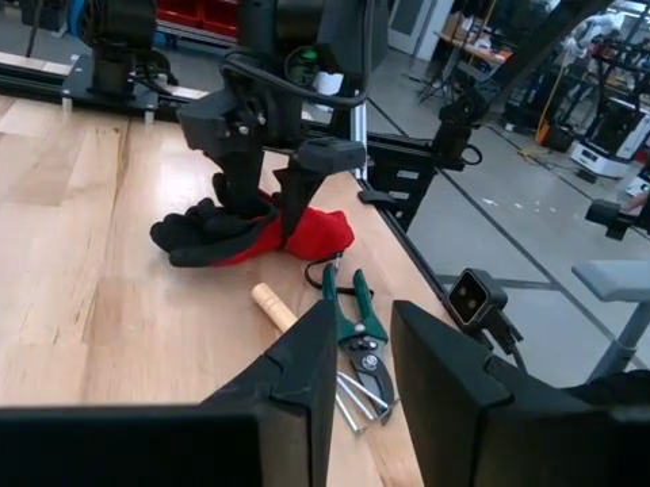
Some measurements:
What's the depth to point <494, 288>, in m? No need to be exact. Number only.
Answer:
0.4
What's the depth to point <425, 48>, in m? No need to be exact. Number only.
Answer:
5.3
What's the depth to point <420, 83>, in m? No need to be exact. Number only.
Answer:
5.2
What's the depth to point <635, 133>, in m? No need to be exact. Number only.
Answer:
4.5
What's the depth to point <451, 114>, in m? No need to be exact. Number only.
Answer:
0.8
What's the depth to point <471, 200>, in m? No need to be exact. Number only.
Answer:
3.1
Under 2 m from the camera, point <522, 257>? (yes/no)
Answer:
No.
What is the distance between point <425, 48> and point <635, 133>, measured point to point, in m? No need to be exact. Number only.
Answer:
2.5
